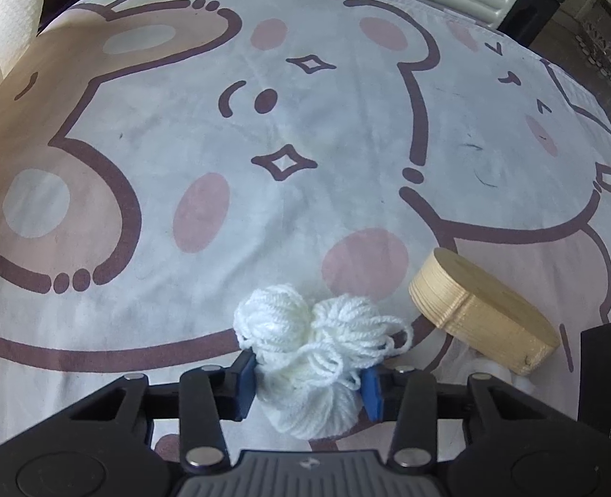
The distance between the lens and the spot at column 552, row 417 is 62 millimetres.
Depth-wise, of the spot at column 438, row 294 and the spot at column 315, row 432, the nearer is the spot at column 315, row 432.
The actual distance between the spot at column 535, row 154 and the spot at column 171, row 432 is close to 334 millimetres.
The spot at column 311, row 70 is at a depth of 241 millimetres.
